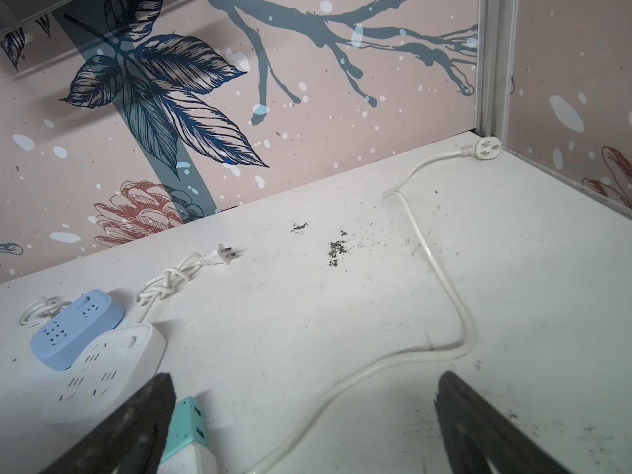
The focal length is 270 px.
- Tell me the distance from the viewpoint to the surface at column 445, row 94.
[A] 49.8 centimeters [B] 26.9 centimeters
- A
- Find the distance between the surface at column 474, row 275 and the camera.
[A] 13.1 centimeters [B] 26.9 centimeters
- B
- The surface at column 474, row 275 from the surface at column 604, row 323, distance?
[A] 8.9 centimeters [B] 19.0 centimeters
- A
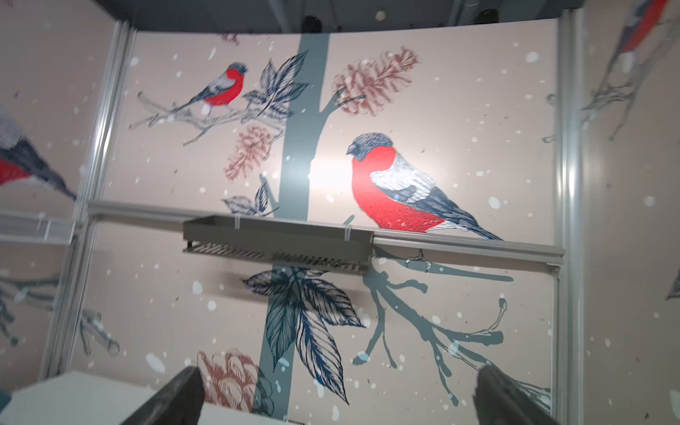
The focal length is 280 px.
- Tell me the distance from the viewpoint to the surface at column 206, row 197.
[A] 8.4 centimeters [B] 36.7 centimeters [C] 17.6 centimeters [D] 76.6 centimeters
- D
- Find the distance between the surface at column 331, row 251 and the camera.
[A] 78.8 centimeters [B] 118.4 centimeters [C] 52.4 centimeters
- C
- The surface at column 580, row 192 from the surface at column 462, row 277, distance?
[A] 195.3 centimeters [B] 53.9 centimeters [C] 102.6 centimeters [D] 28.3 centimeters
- D
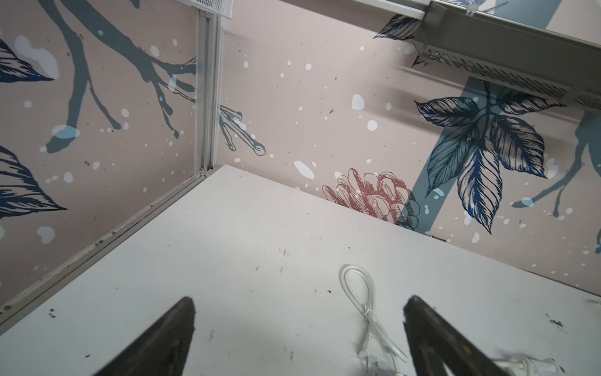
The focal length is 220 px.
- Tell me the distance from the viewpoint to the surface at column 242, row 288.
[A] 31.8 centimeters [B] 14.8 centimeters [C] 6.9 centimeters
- A
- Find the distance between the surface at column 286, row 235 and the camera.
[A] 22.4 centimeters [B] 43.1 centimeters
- B
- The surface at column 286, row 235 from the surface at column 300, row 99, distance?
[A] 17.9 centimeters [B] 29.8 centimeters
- B
